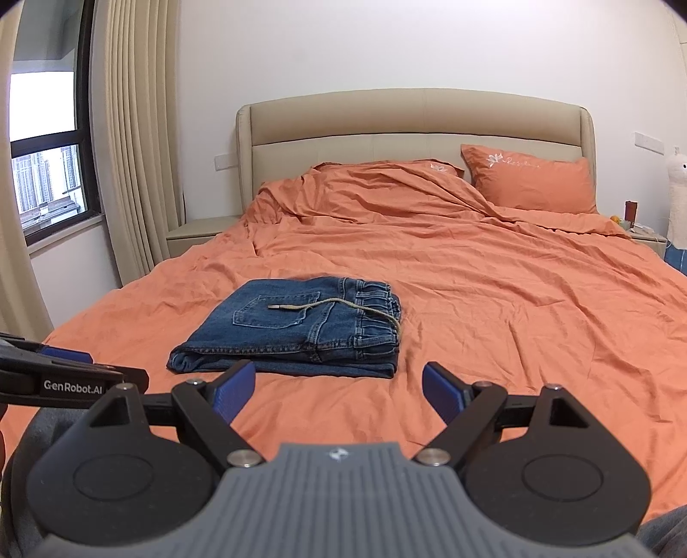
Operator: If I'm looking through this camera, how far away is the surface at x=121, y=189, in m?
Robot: about 1.253 meters
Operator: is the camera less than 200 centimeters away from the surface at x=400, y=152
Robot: yep
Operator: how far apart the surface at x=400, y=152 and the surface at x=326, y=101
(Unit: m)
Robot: about 0.486 meters
